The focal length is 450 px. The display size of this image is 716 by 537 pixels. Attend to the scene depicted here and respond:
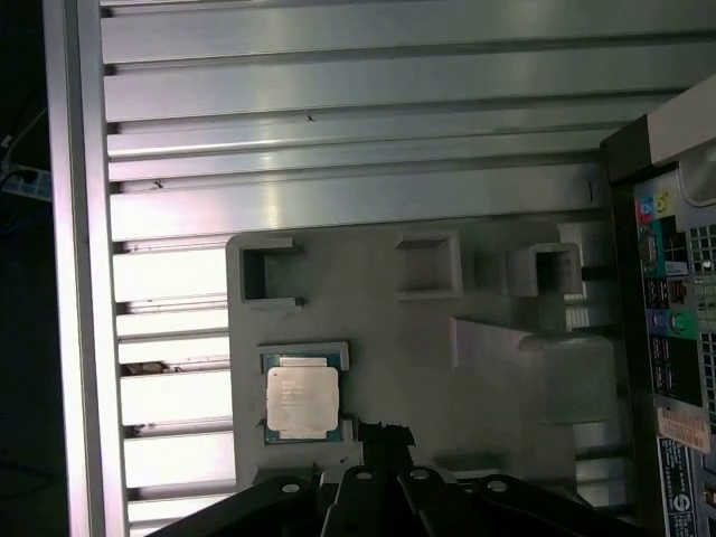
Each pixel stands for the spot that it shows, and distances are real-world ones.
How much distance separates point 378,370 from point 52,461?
3.869ft

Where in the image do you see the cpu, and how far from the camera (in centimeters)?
[301,399], 26.6 centimeters

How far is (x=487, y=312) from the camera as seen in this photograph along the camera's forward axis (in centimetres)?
28.7

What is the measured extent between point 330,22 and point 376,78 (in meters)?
0.050

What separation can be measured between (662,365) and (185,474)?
307 mm

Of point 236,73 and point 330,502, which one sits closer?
point 330,502

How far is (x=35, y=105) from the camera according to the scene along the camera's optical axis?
1108mm

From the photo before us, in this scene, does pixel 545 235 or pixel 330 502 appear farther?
pixel 545 235

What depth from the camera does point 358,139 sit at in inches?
11.67

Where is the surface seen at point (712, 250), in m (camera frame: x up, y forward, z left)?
(0.013, 0.225, -0.183)

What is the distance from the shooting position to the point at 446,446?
28.3 centimetres

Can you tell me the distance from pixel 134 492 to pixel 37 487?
3.596 feet

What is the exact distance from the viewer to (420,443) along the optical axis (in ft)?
0.925

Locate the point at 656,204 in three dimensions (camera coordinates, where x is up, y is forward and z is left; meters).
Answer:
(0.042, 0.261, -0.179)

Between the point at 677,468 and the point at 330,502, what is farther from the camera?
the point at 677,468

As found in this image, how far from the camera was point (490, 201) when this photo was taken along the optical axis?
11.61 inches

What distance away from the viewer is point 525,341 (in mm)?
158

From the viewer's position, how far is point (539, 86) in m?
0.300

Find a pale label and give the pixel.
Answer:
(678, 427)
